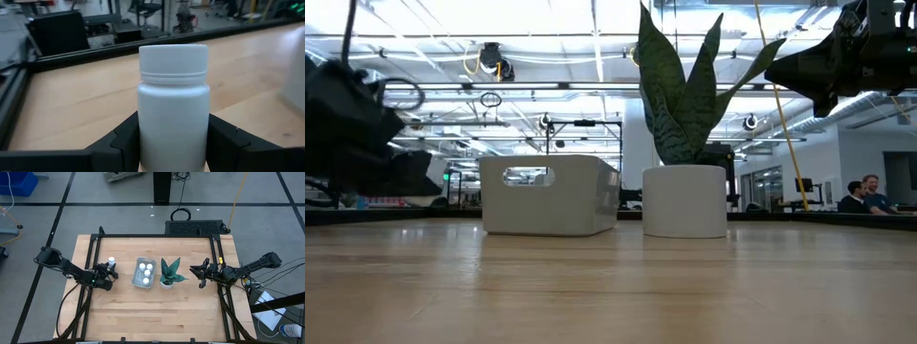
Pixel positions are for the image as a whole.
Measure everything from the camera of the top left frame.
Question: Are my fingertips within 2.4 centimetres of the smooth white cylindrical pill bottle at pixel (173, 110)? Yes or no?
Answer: no

